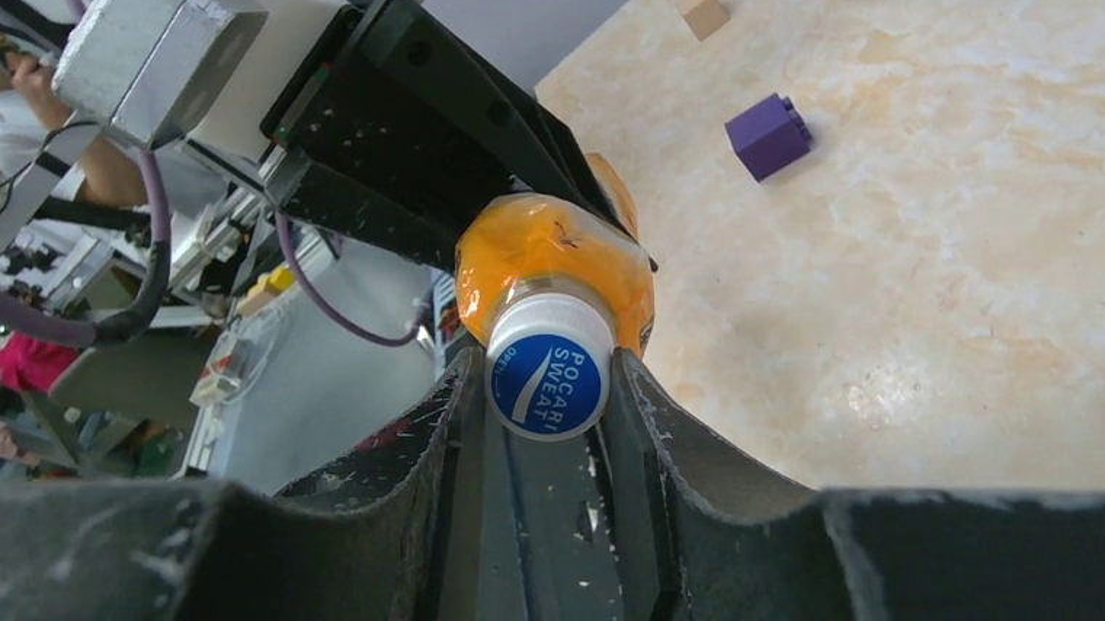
Q1. If a robot asked for the item further right, in the camera's view, chose wrongly, which did it take, the purple cube at x=768, y=134 or the bottle at x=554, y=287?
A) the bottle
B) the purple cube
A1. A

Q2. Suppose the picture is drawn on a screen starting at its bottom row. Which shows up first, the bottle at x=554, y=287 or the purple cube at x=768, y=134?
A) the bottle
B) the purple cube
A2. A

Q3. After mirroring the image top-to-bottom, which would appear higher, the bottle at x=554, y=287 or the purple cube at x=768, y=134?
A) the bottle
B) the purple cube
A3. A

Q4. If the robot finishes with the purple cube at x=768, y=134 and moves on to the bottle at x=554, y=287, is its sideways motion in the image to the right or left?
A) left
B) right
A4. A

Q5. If the two objects were slid sideways until they lined up along the camera's line of sight, which would be blocked from view, the purple cube at x=768, y=134 or the bottle at x=554, y=287?
A) the purple cube
B) the bottle
A5. A

